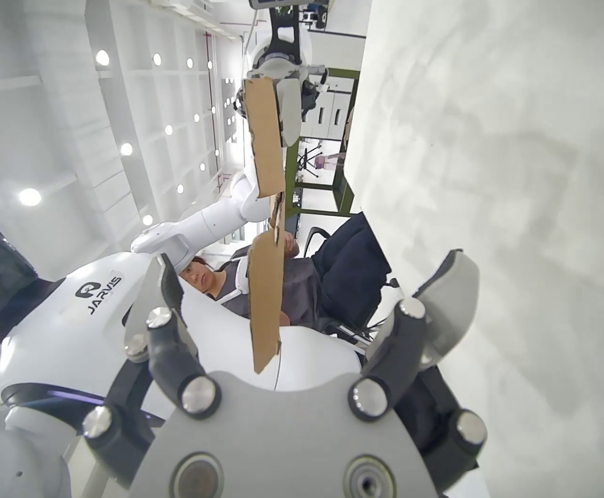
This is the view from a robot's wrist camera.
Which would the camera see as farther away: the spot at pixel (x=153, y=82) or the spot at pixel (x=45, y=270)?
A: the spot at pixel (x=153, y=82)
B: the spot at pixel (x=45, y=270)
A
Which is at less depth: the spot at pixel (x=323, y=447) or the spot at pixel (x=333, y=288)?
A: the spot at pixel (x=323, y=447)
B: the spot at pixel (x=333, y=288)
A
Give me the range from the camera to the spot at pixel (x=385, y=148).
A: 233 millimetres
B: 1072 millimetres
C: 645 millimetres
D: 388 millimetres
D
Need to know the nearer one: the spot at pixel (x=142, y=215) or the spot at pixel (x=110, y=400).
A: the spot at pixel (x=110, y=400)
B: the spot at pixel (x=142, y=215)
A
Give me the direct distance from the spot at pixel (x=323, y=447) to the spot at pixel (x=385, y=148).
A: 225 millimetres
B: 426 millimetres
B
Can you measure the spot at pixel (x=153, y=82) to the spot at pixel (x=45, y=270)?
A: 4249 millimetres
B: 2670 millimetres
C: 1678 millimetres
A
